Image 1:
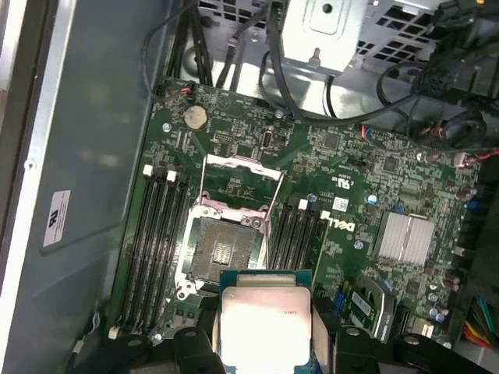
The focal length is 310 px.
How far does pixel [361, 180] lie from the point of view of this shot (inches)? 11.2 in
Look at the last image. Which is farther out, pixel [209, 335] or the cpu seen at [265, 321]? The cpu seen at [265, 321]
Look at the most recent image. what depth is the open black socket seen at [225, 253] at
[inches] 11.1 in
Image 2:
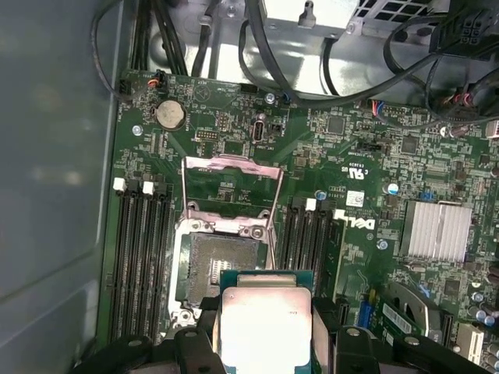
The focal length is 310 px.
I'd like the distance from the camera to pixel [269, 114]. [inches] 9.1 in
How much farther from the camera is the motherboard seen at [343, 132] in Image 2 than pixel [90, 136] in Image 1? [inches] 2.1 in
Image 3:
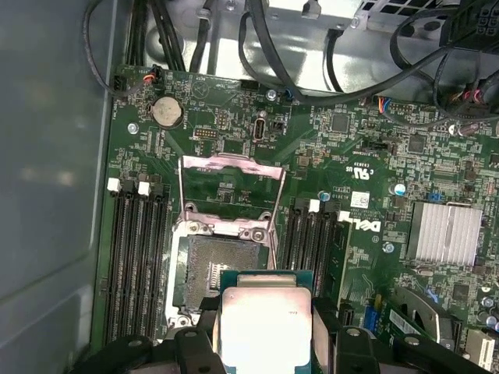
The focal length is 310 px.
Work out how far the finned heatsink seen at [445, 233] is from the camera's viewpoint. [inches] 8.6 in
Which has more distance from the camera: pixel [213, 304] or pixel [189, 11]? Pixel [189, 11]
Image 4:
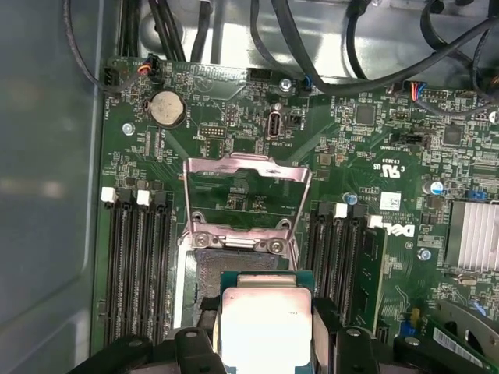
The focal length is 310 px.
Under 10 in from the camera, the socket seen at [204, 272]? Yes
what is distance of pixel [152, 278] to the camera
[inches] 7.8 in
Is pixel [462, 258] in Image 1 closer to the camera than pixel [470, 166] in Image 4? No
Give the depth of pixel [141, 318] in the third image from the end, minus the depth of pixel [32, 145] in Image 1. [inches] 4.3 in
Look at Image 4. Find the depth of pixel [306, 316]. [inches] 5.5 in
